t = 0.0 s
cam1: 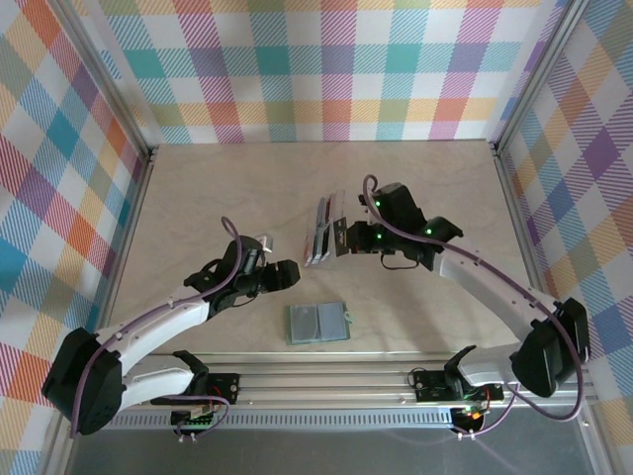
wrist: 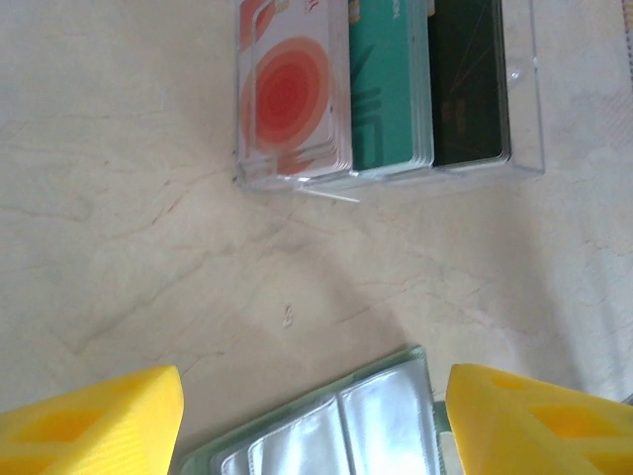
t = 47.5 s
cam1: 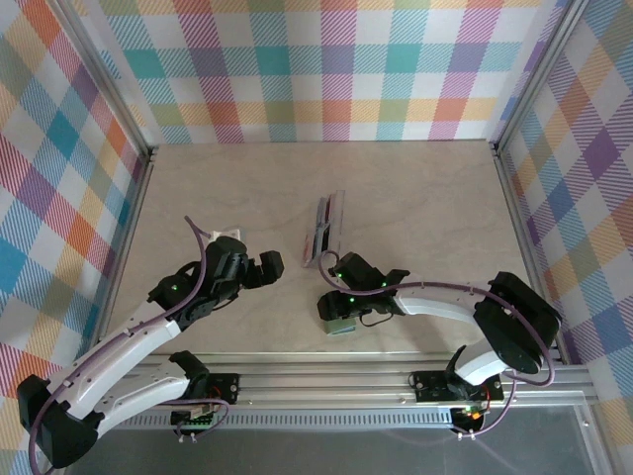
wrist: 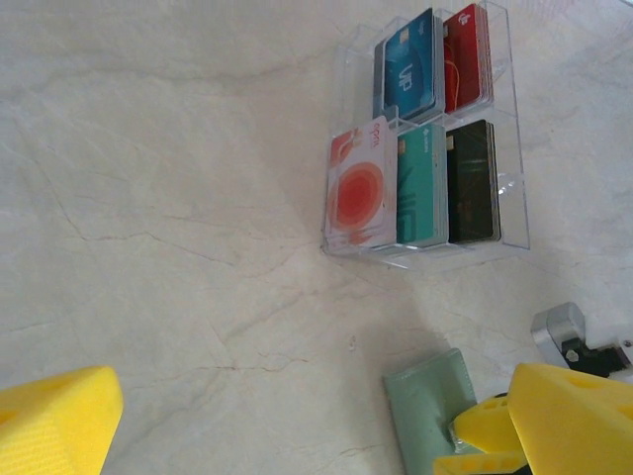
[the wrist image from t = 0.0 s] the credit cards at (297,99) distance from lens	16.9 centimeters.
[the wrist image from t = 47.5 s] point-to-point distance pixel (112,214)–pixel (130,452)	13.9 centimeters.
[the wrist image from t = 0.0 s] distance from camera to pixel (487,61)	15.6 centimeters.
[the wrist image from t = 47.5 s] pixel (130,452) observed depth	21.5 centimeters.
